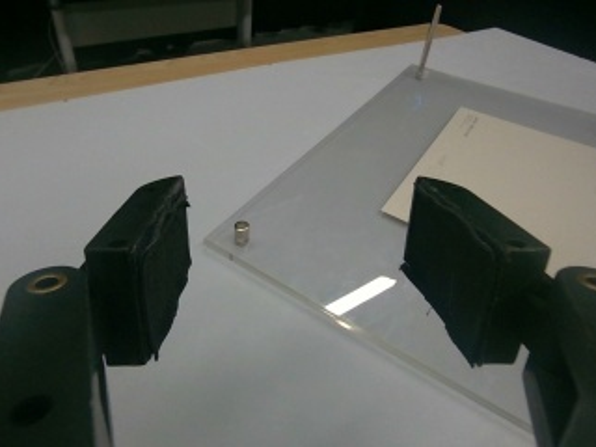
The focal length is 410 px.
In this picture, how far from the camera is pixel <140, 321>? 7.2cm
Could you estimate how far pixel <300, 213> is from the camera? 24.9cm
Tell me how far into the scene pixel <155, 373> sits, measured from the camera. 16.1cm
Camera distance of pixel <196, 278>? 20.1cm
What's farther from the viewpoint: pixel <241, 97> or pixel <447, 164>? pixel <241, 97>
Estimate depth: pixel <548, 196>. 29.6cm
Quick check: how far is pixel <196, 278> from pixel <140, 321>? 13.2cm
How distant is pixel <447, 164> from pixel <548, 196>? 7.1cm
